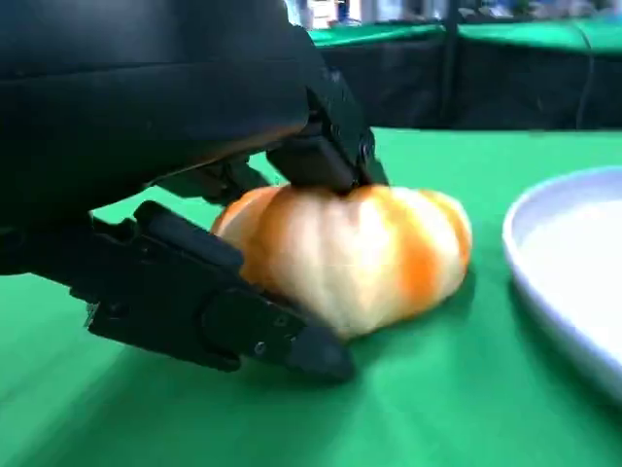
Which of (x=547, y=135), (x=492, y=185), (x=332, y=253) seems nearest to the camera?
(x=332, y=253)

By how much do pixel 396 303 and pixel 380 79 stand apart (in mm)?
798

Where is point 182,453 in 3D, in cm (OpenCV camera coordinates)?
(-3.8, 6.2, 10.7)

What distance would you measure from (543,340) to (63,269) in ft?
0.468

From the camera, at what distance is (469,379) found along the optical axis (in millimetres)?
117

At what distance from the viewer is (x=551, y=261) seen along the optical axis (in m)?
0.167

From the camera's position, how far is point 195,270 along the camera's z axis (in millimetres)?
87

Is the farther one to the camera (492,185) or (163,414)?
(492,185)

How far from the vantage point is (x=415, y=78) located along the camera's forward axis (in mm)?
807

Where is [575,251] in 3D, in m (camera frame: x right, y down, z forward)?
(0.118, 0.008, 0.172)

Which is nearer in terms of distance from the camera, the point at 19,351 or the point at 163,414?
the point at 163,414

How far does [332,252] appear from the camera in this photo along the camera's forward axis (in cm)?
12.7

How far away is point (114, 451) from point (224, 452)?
0.033 metres

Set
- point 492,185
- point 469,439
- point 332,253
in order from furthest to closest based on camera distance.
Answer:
point 492,185
point 332,253
point 469,439

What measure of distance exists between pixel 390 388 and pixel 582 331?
5.6cm

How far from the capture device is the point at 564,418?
10.4 cm

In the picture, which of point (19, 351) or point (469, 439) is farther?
point (19, 351)

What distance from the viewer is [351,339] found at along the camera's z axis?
0.138 metres

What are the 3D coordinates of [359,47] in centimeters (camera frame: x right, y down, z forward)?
(9.3, -40.8, 82.4)

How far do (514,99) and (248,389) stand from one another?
0.783m

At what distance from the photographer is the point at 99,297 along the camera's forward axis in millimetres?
77

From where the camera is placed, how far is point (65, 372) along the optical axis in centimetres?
13.7

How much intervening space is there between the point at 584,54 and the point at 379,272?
0.757 metres
